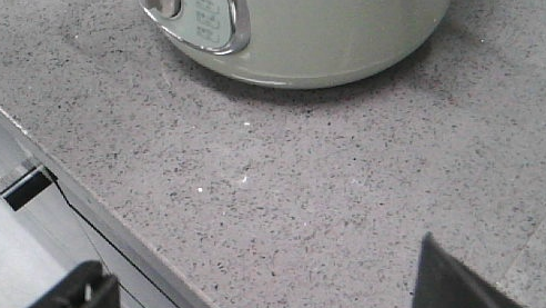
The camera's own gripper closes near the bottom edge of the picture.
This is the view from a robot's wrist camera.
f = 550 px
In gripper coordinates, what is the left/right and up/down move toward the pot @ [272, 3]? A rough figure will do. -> right: 0.01 m, then up: 0.04 m
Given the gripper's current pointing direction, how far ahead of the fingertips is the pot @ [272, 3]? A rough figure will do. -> 0.23 m
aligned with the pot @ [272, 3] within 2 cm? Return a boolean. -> false
